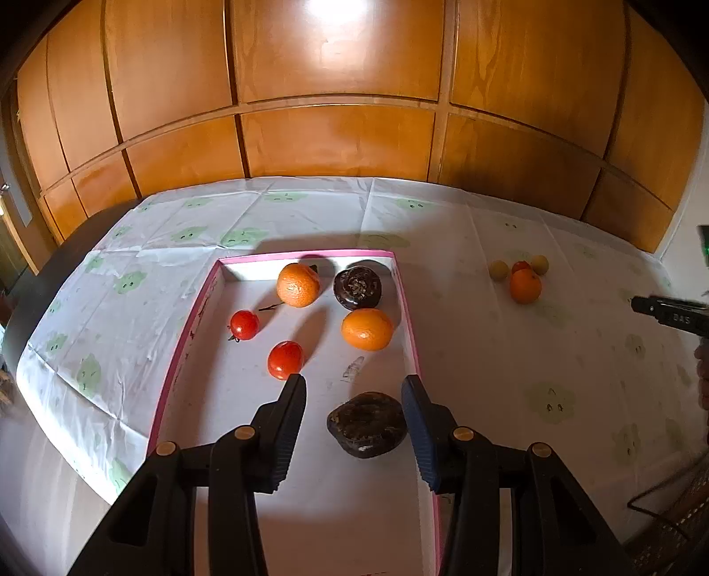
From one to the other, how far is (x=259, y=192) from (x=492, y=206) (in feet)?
1.355

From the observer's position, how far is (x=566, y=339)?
0.235m

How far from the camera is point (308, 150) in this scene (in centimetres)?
45.1

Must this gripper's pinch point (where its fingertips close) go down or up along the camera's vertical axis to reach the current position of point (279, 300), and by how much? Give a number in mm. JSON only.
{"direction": "up", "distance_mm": 44}

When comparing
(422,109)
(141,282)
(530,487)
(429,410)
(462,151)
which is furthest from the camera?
(462,151)

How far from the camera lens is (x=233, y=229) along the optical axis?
348 mm

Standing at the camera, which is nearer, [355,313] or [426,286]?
[355,313]

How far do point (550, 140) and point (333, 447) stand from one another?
594 millimetres

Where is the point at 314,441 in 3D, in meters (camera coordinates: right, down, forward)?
(-0.026, 0.092, 0.172)

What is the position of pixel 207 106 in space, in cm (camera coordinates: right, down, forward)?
(-29.1, -40.8, 37.4)

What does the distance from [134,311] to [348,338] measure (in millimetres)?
269

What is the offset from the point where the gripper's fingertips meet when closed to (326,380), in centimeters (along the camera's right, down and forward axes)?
(-2.0, 2.0, 7.3)

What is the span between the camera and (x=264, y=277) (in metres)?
0.275

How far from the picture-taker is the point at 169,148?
43.9 centimetres

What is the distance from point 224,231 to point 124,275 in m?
0.177

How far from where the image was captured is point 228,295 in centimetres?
26.3

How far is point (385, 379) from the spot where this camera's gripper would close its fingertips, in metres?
0.080

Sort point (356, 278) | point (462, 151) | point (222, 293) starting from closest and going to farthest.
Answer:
point (356, 278) → point (222, 293) → point (462, 151)

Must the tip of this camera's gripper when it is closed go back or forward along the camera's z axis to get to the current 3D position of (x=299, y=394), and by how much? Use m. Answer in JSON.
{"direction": "back", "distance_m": 0.023}

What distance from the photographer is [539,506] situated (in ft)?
0.138

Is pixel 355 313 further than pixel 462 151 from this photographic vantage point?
No

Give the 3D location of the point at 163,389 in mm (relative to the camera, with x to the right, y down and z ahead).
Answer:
(-141, 60, 162)

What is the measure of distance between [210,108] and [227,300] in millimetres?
440

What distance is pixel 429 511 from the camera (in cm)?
12.6

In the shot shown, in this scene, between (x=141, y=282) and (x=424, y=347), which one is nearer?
(x=424, y=347)

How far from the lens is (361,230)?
0.341m

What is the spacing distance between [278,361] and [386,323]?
85 mm
